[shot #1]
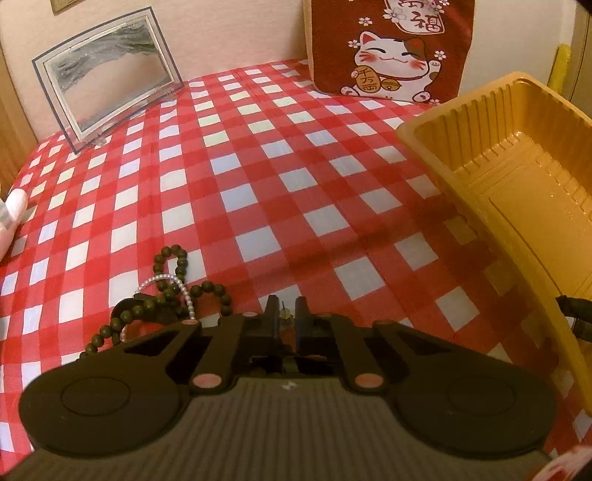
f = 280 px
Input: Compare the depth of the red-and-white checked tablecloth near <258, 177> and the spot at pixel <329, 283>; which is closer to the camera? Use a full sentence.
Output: Depth-wise, of the red-and-white checked tablecloth near <258, 177> and the spot at pixel <329, 283>, the nearer is the spot at pixel <329, 283>.
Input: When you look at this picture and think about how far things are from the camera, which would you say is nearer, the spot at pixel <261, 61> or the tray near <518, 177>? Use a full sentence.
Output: Between the spot at pixel <261, 61> and the tray near <518, 177>, the one that comes first in depth is the tray near <518, 177>.
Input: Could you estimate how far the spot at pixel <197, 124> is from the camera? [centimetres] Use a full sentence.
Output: From the lens, the spot at pixel <197, 124> is about 32.2 cm away.
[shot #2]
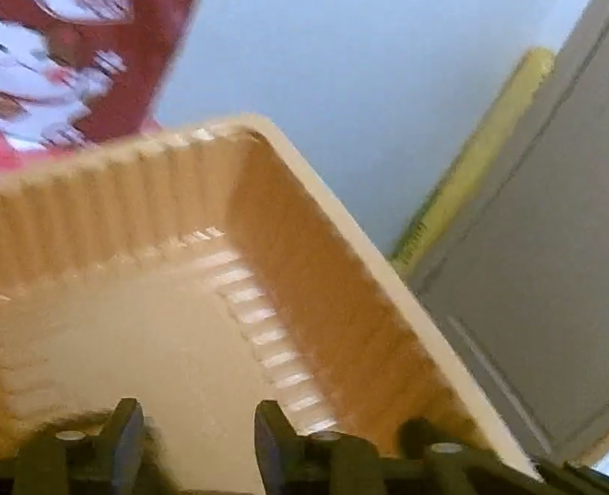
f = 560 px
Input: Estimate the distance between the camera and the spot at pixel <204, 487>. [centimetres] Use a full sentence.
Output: In camera coordinates, the spot at pixel <204, 487> has a depth of 24.1 cm.
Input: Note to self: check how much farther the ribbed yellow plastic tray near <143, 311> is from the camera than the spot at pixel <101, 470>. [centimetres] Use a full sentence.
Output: The depth of the ribbed yellow plastic tray near <143, 311> exceeds that of the spot at pixel <101, 470> by 21.5 cm.
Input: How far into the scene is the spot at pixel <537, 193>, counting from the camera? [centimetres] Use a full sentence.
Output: Seen from the camera, the spot at pixel <537, 193> lies at a depth of 143.6 cm.
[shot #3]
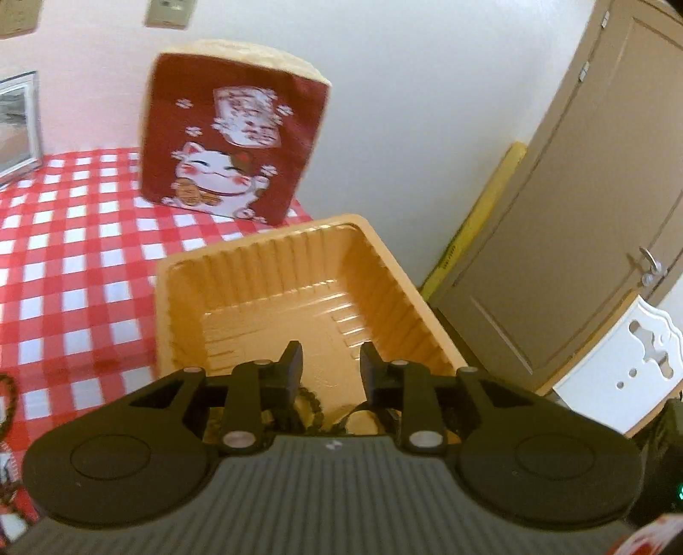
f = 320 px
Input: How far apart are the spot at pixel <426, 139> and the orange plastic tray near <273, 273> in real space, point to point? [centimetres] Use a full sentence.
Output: The actual distance between the spot at pixel <426, 139> and the orange plastic tray near <273, 273> is close to 83.4 cm.
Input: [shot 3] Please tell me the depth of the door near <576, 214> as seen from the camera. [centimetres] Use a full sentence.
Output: The estimated depth of the door near <576, 214> from the camera is 107.0 cm.
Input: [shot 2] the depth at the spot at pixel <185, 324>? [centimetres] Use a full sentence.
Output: Seen from the camera, the spot at pixel <185, 324> lies at a depth of 30.0 cm.
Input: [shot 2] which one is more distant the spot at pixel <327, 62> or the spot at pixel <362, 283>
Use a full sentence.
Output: Of the spot at pixel <327, 62> and the spot at pixel <362, 283>, the more remote from the camera is the spot at pixel <327, 62>.
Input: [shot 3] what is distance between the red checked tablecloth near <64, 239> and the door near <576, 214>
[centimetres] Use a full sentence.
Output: From the red checked tablecloth near <64, 239> to the door near <576, 214> it is 160.6 cm.
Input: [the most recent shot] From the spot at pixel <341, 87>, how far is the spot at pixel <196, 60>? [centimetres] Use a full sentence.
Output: The distance of the spot at pixel <341, 87> from the spot at pixel <196, 60> is about 45.4 cm.
